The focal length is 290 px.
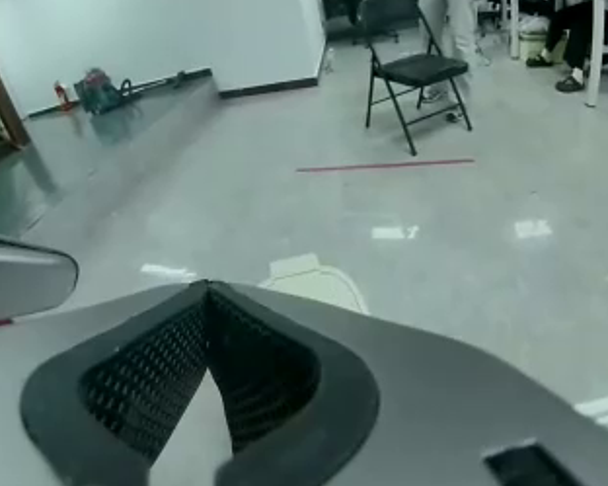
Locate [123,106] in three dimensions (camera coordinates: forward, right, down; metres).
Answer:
(2.272, -1.731, -1.267)

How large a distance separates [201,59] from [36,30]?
8.358 feet

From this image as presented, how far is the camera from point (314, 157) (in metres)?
1.622

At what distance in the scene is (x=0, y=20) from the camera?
1.836 metres

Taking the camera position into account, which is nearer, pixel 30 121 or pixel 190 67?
pixel 190 67

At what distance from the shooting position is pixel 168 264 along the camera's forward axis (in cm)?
117.4

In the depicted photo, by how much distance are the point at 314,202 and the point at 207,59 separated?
2.074 meters

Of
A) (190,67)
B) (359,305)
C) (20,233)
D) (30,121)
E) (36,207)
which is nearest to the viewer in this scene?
(359,305)

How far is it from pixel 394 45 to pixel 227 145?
8.335 feet

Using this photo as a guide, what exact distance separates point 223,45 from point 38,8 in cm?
267.0

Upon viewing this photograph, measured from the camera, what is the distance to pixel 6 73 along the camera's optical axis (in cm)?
245.7

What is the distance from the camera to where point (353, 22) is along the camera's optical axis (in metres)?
3.267

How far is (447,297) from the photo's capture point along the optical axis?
95.9 centimetres

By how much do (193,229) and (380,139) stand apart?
1.138m

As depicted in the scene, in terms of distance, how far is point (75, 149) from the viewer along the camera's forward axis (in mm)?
1621

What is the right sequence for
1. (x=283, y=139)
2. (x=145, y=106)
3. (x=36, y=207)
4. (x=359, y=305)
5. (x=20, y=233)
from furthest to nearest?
(x=145, y=106) → (x=283, y=139) → (x=36, y=207) → (x=20, y=233) → (x=359, y=305)

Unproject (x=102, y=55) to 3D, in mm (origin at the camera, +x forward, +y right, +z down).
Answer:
(2315, -2233, -2037)

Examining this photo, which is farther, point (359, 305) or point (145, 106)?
point (145, 106)

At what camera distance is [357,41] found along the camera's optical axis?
11.570 ft

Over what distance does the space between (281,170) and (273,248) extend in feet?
1.837

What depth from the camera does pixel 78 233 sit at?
1257 millimetres

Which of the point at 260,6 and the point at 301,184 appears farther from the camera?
the point at 260,6

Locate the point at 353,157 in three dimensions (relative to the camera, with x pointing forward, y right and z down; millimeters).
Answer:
(1567, 277, -441)
